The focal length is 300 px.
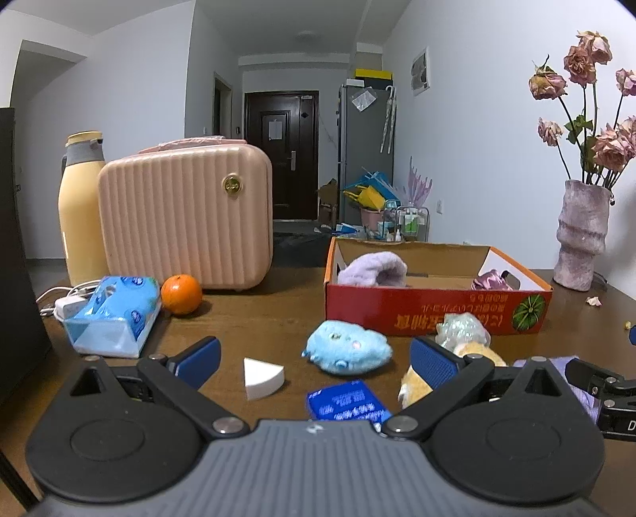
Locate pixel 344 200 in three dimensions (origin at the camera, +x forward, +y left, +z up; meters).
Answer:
(2.940, -0.283, 0.655)

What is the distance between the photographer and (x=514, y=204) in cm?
102.5

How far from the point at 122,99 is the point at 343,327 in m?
3.10

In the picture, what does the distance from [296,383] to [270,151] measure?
465.6cm

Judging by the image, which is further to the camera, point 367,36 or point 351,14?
point 367,36

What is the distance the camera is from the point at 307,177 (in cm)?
462.0

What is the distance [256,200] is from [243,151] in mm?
76

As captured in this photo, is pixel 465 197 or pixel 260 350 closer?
pixel 260 350

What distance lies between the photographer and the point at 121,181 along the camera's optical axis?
393 millimetres

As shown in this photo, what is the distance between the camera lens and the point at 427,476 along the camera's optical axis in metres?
0.04

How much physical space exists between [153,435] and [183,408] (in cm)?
1.5

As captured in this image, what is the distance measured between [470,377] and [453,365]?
20 millimetres

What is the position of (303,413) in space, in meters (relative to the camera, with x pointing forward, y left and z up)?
(0.244, 0.012, -0.132)

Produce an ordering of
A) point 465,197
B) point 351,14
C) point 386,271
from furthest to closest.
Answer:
point 351,14, point 465,197, point 386,271

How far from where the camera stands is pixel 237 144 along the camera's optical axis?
16.08 inches

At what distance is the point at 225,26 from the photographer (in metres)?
2.54

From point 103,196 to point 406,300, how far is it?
49.6 centimetres

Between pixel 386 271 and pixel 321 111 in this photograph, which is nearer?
pixel 386 271

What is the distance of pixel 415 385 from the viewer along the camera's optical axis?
21.9 centimetres

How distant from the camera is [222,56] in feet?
9.55

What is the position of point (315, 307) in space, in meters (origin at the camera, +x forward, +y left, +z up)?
(0.445, 0.002, -0.062)

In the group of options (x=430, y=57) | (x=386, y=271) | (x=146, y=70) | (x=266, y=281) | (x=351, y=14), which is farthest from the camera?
(x=351, y=14)

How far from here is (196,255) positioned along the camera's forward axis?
444mm
